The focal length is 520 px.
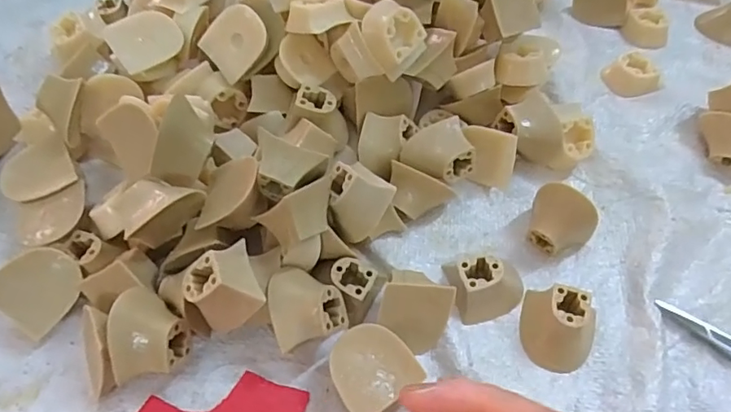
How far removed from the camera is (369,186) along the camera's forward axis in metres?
0.310

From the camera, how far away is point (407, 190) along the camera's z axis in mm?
346

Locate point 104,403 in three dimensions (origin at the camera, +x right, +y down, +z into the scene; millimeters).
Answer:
(-145, 110, 290)

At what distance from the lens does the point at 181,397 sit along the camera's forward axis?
29.4 cm

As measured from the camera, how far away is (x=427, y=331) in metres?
0.303

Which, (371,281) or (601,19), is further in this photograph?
(601,19)

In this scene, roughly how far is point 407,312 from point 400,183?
0.295 feet

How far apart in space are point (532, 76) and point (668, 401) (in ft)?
0.741

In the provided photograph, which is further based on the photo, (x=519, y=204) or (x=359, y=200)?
(x=519, y=204)

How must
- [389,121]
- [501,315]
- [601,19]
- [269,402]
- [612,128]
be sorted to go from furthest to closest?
[601,19], [612,128], [389,121], [501,315], [269,402]

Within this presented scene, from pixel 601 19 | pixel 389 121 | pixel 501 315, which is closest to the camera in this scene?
pixel 501 315

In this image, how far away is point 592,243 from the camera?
34.8 centimetres

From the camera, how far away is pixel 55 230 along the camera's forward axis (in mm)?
319

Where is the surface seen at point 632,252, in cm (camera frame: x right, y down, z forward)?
(17.4, 3.0, 34.0)

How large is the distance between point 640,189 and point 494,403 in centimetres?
24.4

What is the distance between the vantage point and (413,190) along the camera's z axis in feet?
1.135

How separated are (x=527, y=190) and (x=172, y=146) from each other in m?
0.239

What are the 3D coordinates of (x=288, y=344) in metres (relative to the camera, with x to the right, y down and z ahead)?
(-0.042, 0.075, 0.283)

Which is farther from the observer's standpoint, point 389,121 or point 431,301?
point 389,121

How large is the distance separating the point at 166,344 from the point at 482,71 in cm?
27.0

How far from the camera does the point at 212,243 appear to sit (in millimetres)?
299

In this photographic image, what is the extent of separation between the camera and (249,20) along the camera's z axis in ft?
1.133

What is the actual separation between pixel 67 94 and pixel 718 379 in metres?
0.435
